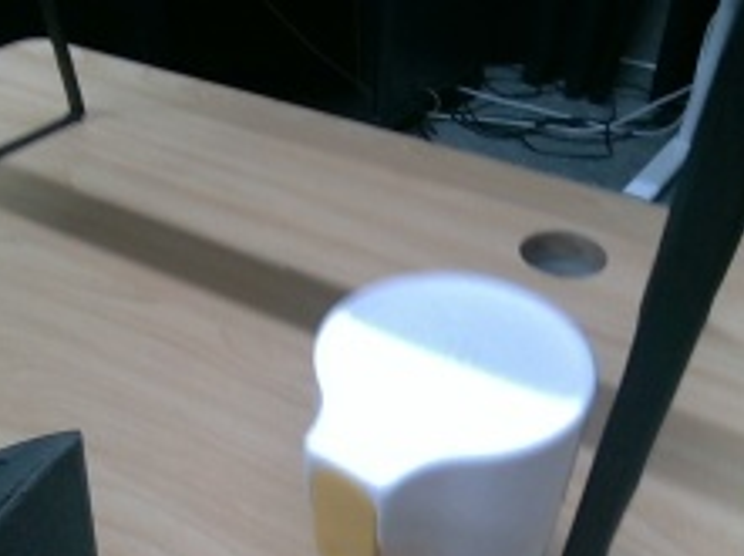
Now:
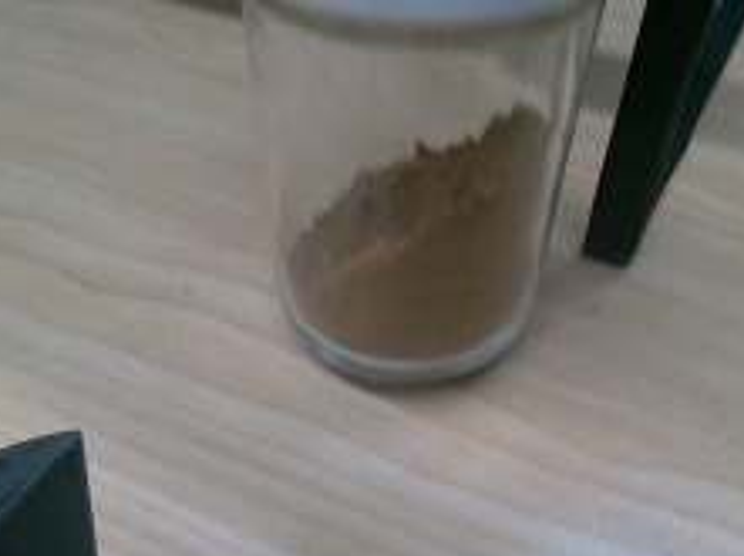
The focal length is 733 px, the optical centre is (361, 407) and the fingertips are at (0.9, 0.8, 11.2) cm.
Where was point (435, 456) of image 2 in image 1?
out of view
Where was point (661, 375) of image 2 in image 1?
out of view
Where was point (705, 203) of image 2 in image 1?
[647, 541]
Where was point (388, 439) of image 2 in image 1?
out of view
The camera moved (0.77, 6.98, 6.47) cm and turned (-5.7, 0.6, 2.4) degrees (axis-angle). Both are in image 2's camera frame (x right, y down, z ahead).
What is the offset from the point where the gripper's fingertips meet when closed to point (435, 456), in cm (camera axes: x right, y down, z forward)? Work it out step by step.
In image 1: out of view, so can't triangulate
Estimated depth ≈ 14.0 cm
Right of the camera = (x − centre x) × depth / focal length = (435 − 361) × 14.0 / 733 = 1.4 cm
Down from the camera = (y − centre y) × depth / focal length = (456 − 407) × 14.0 / 733 = 0.9 cm
Offset = (right, down, depth) − fingertips = (1.4, 0.9, 14.0) − (0.9, 0.8, 11.2) = (0.5, 0.1, 2.8) cm
Between the fingers? no
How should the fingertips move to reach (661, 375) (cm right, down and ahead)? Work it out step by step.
In image 1: out of view, so can't triangulate
Estimated depth ≈ 15.3 cm
Right of the camera = (x − centre x) × depth / focal length = (661 − 361) × 15.3 / 733 = 6.3 cm
Down from the camera = (y − centre y) × depth / focal length = (375 − 407) × 15.3 / 733 = -0.7 cm
Offset = (right, down, depth) − fingertips = (6.3, -0.7, 15.3) − (0.9, 0.8, 11.2) = (5.4, -1.5, 4.1) cm
Between the fingers? no
